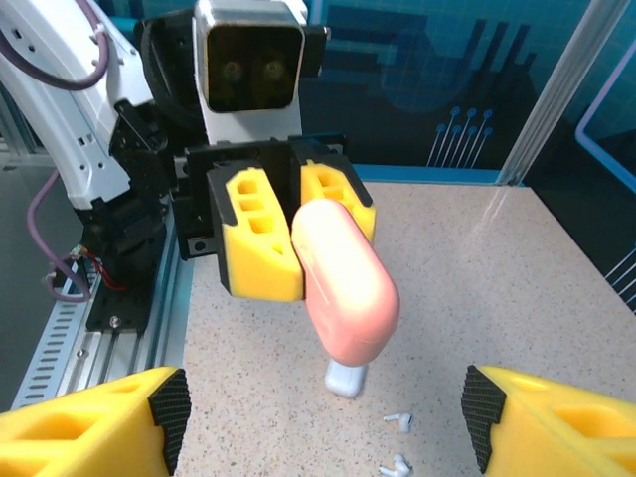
Give the 3D distance separating pixel (325, 102) and pixel (517, 308).
They're about 49.8 cm apart.
Estimate the distance from the camera to pixel (89, 203).
42.0 cm or so.
Camera-to-pixel (346, 214) range?
14.2 cm from the camera.
Say the depth of pixel (325, 102).
Its depth is about 74.8 cm.
What depth does the camera see pixel (160, 418) at?
About 7.9 cm from the camera.
Check whether the distance from the camera to pixel (438, 193) exceeds 39 cm.
yes
So how much further back is pixel (517, 308) than pixel (196, 449), then?
Pixel (517, 308) sits 19.9 cm further back.
